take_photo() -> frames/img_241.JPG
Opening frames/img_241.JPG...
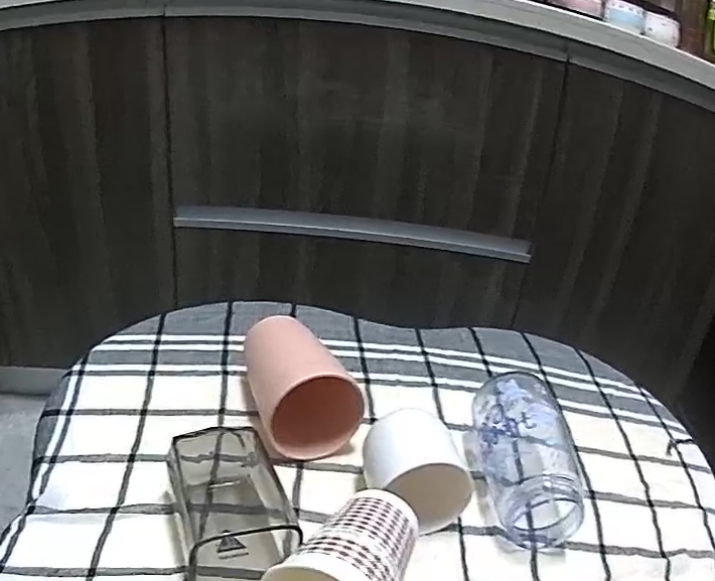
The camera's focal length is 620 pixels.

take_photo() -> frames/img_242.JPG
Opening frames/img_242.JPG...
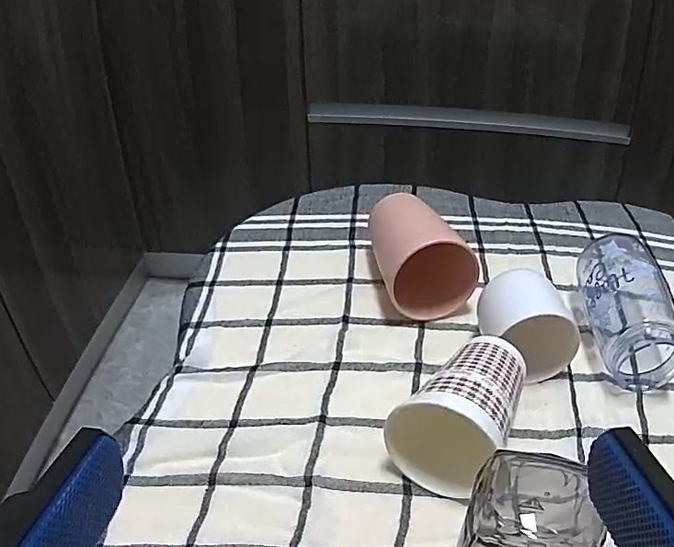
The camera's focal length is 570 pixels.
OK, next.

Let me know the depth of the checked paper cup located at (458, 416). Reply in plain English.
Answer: From where the picture was taken, the checked paper cup located at (458, 416) is about 29 centimetres away.
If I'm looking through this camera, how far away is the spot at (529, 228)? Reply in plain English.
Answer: The distance from the camera to the spot at (529, 228) is 55 centimetres.
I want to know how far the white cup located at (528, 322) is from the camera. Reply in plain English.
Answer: The distance between the lens and the white cup located at (528, 322) is 36 centimetres.
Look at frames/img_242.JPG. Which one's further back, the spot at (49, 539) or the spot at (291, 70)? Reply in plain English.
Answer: Of the spot at (49, 539) and the spot at (291, 70), the one farther from the camera is the spot at (291, 70).
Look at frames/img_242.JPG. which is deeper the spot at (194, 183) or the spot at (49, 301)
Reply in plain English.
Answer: Of the spot at (194, 183) and the spot at (49, 301), the one sitting further away is the spot at (194, 183).
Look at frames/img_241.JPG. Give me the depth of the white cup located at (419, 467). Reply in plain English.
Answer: The white cup located at (419, 467) appears at a camera distance of 36 centimetres.
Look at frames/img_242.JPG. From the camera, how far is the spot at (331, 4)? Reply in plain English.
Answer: Relative to the camera, the spot at (331, 4) sits at a depth of 85 centimetres.
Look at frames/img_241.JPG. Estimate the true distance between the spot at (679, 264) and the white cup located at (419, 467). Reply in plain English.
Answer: The spot at (679, 264) and the white cup located at (419, 467) sit about 89 centimetres from each other.
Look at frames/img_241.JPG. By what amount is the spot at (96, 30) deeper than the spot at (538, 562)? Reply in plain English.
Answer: Subtracting the depth of the spot at (538, 562) from that of the spot at (96, 30) gives 41 centimetres.
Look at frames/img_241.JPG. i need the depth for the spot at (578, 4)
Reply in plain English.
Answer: The image puts the spot at (578, 4) at a depth of 110 centimetres.
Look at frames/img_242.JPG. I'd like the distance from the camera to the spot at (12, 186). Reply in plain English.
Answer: The camera is separated from the spot at (12, 186) by 74 centimetres.
